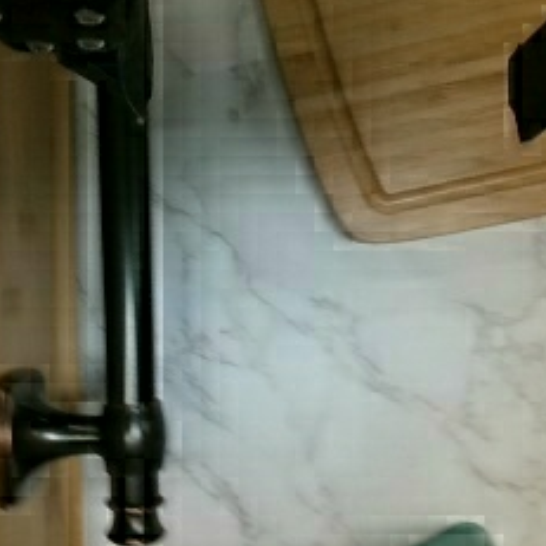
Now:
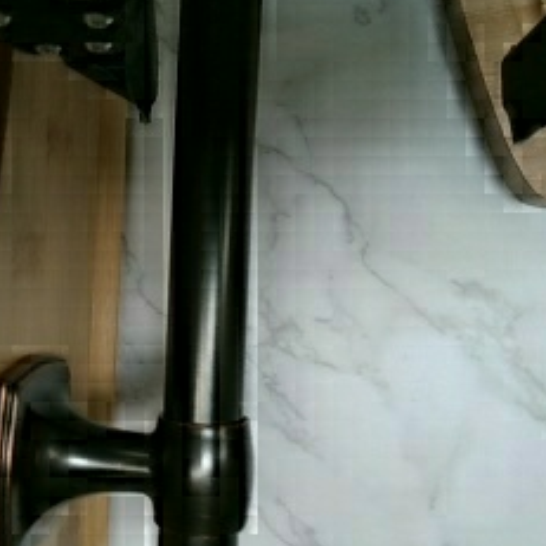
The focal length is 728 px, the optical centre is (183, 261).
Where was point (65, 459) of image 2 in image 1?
[43, 435]
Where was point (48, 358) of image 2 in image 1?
[30, 371]
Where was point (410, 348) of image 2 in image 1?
[285, 347]
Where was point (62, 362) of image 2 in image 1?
[39, 374]
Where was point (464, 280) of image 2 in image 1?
[318, 296]
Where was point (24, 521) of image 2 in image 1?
[21, 472]
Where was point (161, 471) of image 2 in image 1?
[107, 438]
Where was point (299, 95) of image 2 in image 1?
[195, 173]
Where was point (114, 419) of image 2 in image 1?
[77, 410]
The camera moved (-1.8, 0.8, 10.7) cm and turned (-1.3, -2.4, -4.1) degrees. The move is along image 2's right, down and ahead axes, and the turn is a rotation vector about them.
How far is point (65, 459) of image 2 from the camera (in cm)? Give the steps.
Same point in image 1: (43, 435)
Lens distortion: small
Without the rotation = (43, 435) rotated by (1.3, 2.4, 4.1) degrees = (64, 407)
Disparity in y = 407 − 459 = -52 px
Pixels from centre = 407 − 261 = 146 px
Depth = (focal length × move down − pixels from centre × move ahead) ÷ disparity = (728 × 0.8 − 146 × 10.7) ÷ (-52) = (582.4 − 1562.2) ÷ (-52) = -979.8 ÷ (-52) = 18.8 cm
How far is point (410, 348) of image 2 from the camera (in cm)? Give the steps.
Same point in image 1: (285, 347)
Lens distortion: small
Without the rotation = (285, 347) rotated by (1.3, 2.4, 4.1) degrees = (310, 339)
Disparity in x = 310 − 410 = -100 px
Pixels from centre = 310 − 183 = 127 px
Depth = (focal length × move right − pixels from centre × move ahead) ÷ disparity = (728 × (-1.8) − 127 × 10.7) ÷ (-100) = (-1310.4 − 1358.9) ÷ (-100) = -2669.3 ÷ (-100) = 26.7 cm
